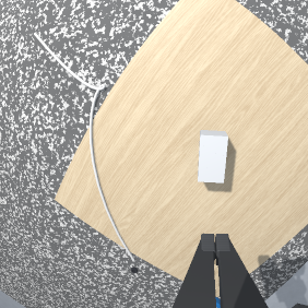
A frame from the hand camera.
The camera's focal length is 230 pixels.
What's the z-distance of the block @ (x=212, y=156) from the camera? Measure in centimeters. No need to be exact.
About 31 centimeters.
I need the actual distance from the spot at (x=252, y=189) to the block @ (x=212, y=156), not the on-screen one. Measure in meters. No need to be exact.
Around 0.11 meters, point to point.
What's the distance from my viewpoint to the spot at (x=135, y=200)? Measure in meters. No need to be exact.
I'd say 0.39 meters.
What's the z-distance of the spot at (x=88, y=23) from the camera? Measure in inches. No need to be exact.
Estimated at 12 inches.
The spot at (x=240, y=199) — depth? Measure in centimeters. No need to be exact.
Roughly 35 centimeters.
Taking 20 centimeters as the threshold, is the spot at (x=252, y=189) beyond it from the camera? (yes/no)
yes
